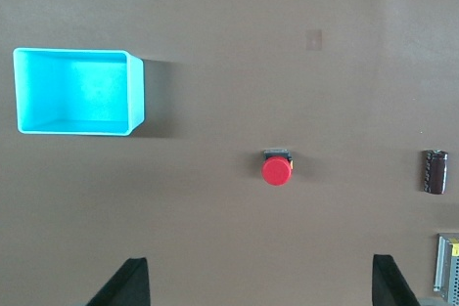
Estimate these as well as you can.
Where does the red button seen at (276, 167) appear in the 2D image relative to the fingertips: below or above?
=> above
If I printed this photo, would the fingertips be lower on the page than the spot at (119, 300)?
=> no
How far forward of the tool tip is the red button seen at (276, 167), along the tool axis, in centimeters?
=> 32.7 centimeters
